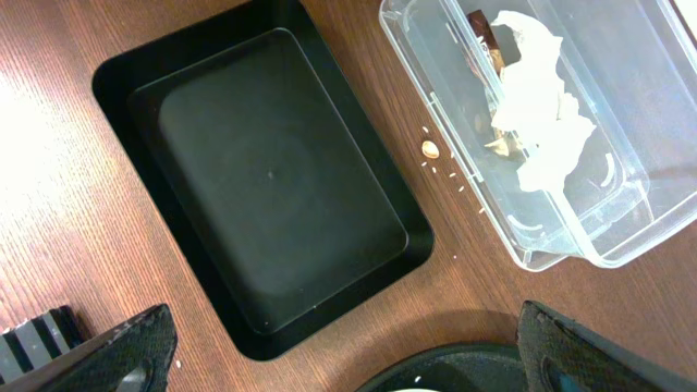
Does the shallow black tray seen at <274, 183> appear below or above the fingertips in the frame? above
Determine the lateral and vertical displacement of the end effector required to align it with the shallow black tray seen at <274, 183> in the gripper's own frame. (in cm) 6.9 cm left, 6.2 cm down
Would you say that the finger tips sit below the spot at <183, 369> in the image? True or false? false
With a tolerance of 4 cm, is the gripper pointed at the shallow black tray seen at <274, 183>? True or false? false
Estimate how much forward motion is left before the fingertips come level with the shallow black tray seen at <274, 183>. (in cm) 23.0 cm
